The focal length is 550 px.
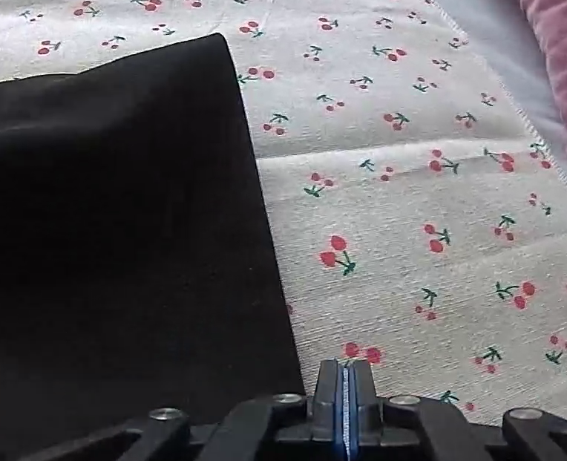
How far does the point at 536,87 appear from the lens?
30.9 cm

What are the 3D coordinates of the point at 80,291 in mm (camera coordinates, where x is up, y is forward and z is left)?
(-19, 174, 67)

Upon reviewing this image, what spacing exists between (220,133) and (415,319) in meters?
0.102

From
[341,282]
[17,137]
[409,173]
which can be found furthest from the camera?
[409,173]

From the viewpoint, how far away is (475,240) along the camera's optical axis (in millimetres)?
227

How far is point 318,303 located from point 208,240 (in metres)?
0.044

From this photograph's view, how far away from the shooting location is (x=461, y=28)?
1.088ft

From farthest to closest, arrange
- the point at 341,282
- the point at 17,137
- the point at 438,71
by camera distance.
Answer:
the point at 438,71 > the point at 341,282 > the point at 17,137

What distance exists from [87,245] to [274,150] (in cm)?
9.4

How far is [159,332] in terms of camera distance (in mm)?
173

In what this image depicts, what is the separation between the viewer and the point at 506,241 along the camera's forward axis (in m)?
0.228

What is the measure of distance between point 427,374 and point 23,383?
0.133 m

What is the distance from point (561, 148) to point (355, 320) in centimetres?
17.1

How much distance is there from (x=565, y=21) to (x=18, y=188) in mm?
286

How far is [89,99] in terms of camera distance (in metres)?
0.201

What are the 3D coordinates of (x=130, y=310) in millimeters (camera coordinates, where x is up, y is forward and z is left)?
(-25, 175, 50)

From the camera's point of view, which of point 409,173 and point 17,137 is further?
point 409,173

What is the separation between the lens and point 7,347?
154mm

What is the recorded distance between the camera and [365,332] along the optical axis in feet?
0.634

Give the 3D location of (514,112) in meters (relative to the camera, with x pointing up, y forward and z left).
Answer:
(0.066, 0.286, -0.126)

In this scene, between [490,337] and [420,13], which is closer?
[490,337]

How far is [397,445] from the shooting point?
9.0cm
